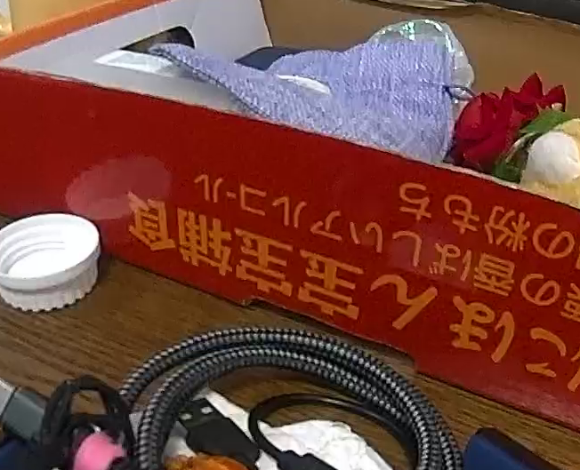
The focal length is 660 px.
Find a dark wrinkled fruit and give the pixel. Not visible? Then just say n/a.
n/a

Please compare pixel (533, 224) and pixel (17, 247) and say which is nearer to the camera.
Pixel (533, 224).

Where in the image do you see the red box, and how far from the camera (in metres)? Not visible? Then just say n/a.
(429, 279), 0.175 meters

